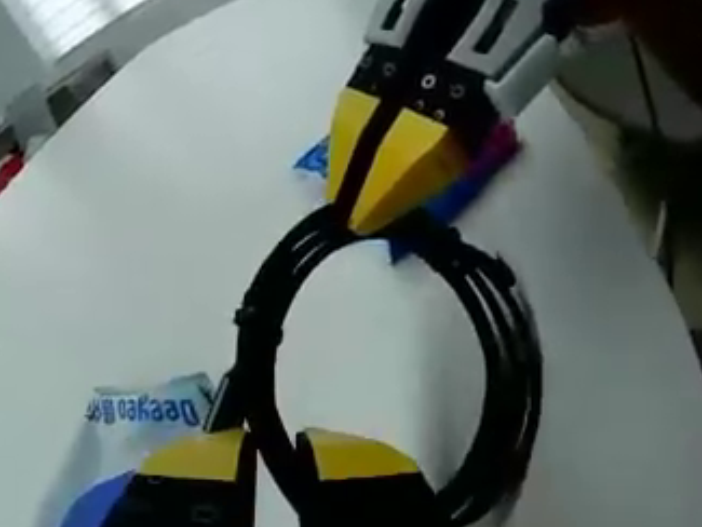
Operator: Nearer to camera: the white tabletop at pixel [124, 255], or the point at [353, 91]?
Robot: point at [353, 91]
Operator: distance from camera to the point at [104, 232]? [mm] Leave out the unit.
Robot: 460
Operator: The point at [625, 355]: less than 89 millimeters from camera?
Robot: no
